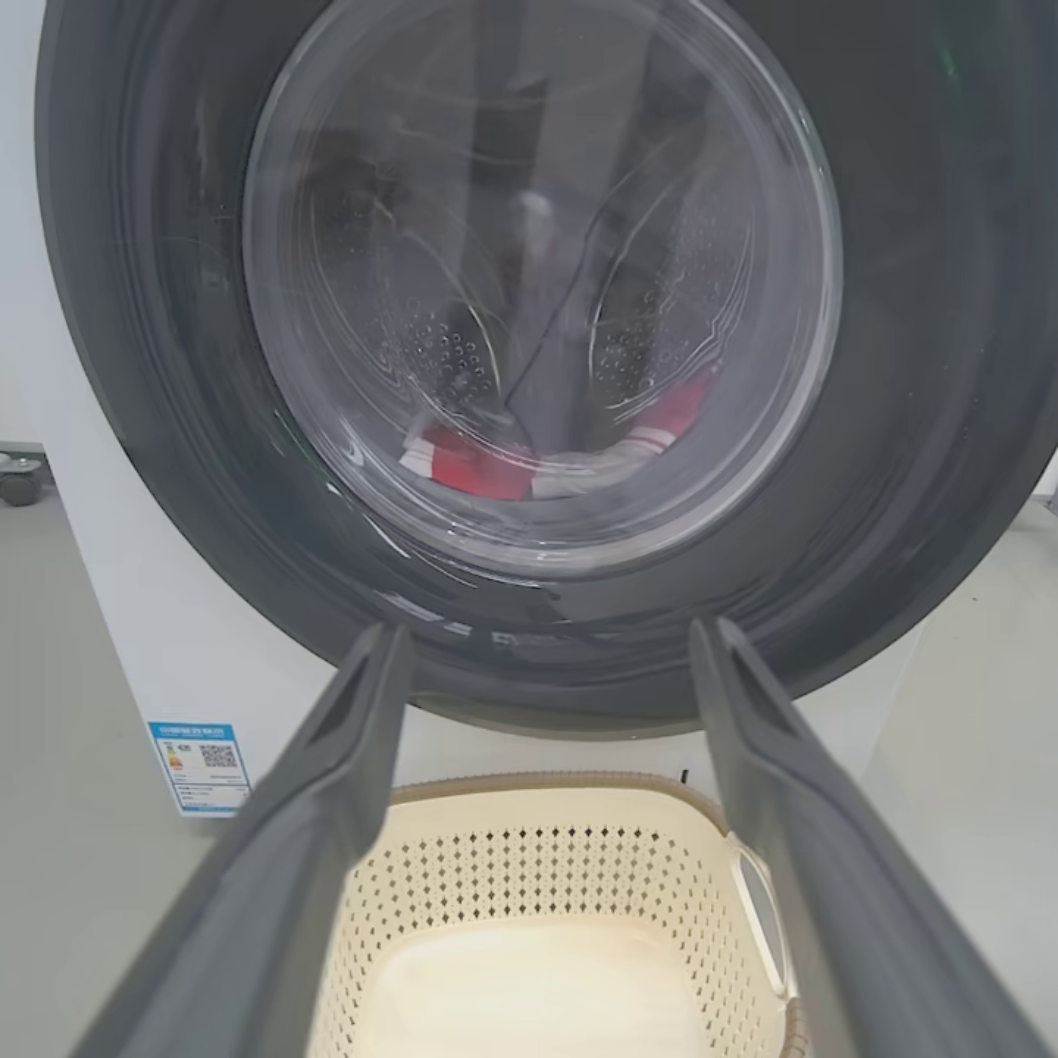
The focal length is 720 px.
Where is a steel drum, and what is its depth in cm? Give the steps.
Location: (420, 324)
Edge pixels: (247, 296), (836, 296)
Size in pixels = 836 − 247 = 589 px
True size ≈ 31.5 cm
Depth = focal length × true size ÷ size in pixels = 720 × 31.5 ÷ 589 = 38.5 cm
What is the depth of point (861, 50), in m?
0.308
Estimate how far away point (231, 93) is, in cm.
32.6
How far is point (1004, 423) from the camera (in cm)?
33.1
